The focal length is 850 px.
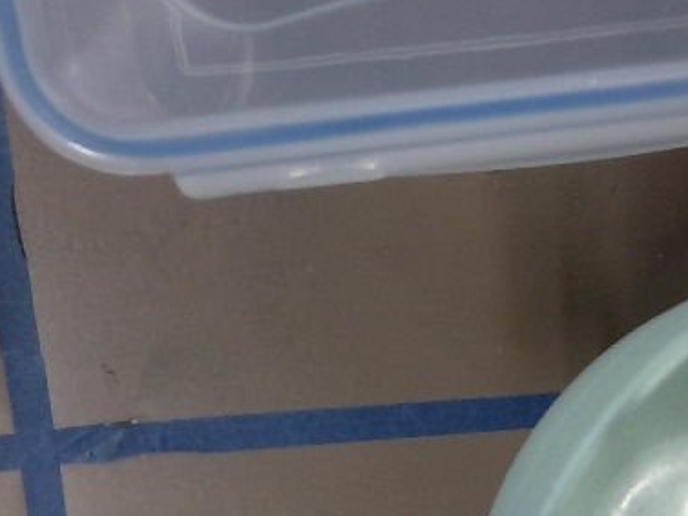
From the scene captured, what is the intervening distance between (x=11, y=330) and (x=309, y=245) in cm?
7.9

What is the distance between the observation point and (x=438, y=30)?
213mm

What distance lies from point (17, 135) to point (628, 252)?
158 mm

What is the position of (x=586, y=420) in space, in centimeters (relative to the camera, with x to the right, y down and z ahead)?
(3.7, 2.5, 12.7)

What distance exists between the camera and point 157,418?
0.743ft

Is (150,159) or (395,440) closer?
(150,159)

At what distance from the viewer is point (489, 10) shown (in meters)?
0.21

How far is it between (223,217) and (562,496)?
12.5 cm

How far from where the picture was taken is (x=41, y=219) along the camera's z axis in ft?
0.72

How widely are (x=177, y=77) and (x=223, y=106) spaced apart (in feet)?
0.04

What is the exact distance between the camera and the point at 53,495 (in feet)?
0.75

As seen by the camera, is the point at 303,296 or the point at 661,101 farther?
the point at 303,296

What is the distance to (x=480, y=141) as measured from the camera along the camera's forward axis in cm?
14.1

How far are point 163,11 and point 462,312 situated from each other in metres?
0.10

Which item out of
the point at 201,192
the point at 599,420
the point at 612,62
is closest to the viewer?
the point at 599,420

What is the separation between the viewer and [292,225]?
0.722ft

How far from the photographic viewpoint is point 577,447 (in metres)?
0.12

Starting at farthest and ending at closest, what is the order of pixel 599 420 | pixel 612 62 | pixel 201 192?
pixel 612 62
pixel 201 192
pixel 599 420

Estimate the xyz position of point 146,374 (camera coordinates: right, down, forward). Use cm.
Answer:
(-5.1, 3.1, 22.5)

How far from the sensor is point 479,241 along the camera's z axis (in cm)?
22.2

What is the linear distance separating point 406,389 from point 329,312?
3.0cm

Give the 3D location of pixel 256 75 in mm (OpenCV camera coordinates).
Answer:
(-21, -45, 214)

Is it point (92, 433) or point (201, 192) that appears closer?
point (201, 192)
